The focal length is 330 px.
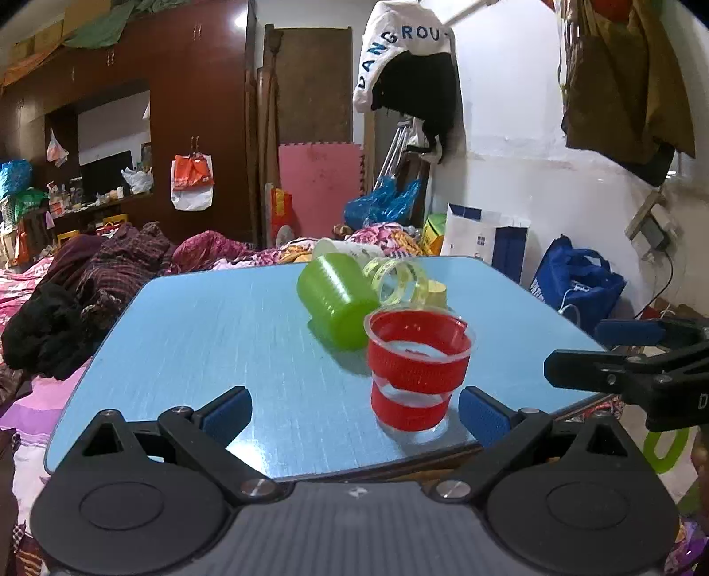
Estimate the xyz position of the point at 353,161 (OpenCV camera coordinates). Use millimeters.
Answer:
(-11, -1372, 2702)

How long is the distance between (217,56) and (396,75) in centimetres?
161.1

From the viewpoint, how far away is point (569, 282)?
0.667 m

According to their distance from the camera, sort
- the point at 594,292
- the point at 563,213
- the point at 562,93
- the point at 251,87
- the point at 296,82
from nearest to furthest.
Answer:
the point at 562,93 → the point at 594,292 → the point at 563,213 → the point at 251,87 → the point at 296,82

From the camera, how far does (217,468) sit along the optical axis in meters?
0.065

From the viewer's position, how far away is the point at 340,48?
2246mm

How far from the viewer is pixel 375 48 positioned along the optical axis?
102.4 cm

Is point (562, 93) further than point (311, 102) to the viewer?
No

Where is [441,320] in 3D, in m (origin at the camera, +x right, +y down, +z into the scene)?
(0.063, 0.003, 0.237)

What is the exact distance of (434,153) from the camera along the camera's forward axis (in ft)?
4.612

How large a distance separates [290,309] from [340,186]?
2631 millimetres

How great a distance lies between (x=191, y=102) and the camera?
1851 millimetres

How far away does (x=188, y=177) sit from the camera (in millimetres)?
2058

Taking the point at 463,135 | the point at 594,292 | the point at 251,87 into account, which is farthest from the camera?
the point at 251,87

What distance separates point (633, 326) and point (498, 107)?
1162 mm

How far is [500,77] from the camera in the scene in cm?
89.4

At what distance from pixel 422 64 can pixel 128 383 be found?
1.560 metres

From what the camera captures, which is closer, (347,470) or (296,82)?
(347,470)

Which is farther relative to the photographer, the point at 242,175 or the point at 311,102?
the point at 311,102

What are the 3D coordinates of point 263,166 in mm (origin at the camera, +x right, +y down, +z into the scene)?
(-749, -1230, 2448)

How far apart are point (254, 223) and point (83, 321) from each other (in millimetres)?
1876

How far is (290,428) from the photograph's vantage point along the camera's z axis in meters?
0.230

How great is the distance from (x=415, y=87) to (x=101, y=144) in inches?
115.47
